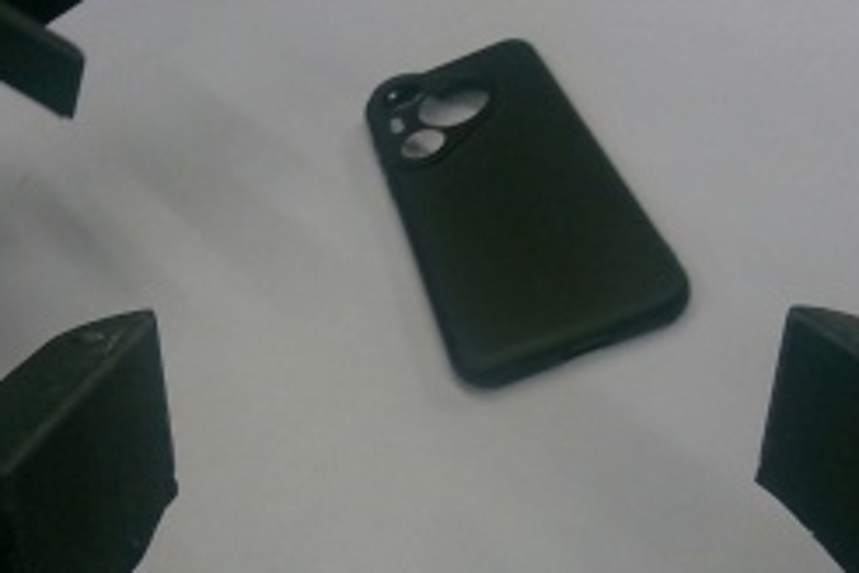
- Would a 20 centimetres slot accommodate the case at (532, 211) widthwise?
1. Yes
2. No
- 1
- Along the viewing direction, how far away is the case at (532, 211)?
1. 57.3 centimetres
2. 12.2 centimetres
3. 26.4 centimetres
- 3
